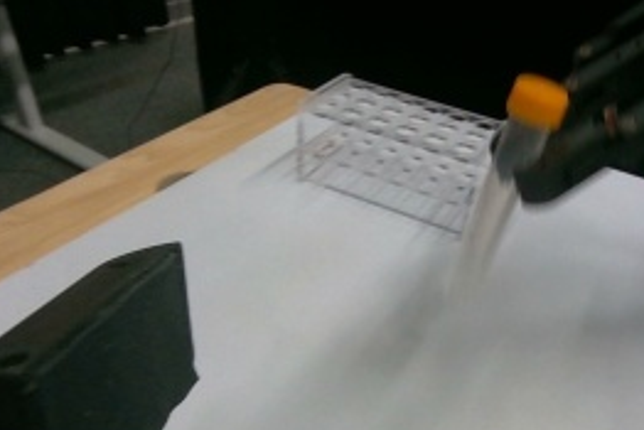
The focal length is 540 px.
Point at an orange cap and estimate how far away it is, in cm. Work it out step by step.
Location: (537, 104)
Edges: (512, 92), (566, 110)
Span in the image = sqrt((566 - 512)^2 + (110 - 92)^2) = 57 px
Actual span ≈ 2.1 cm
Distance = focal length * actual span / span in the image = 540 * 2.1 / 57 = 19.9 cm
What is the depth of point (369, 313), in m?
0.35
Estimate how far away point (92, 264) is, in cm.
35.7
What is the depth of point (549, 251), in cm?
42.5
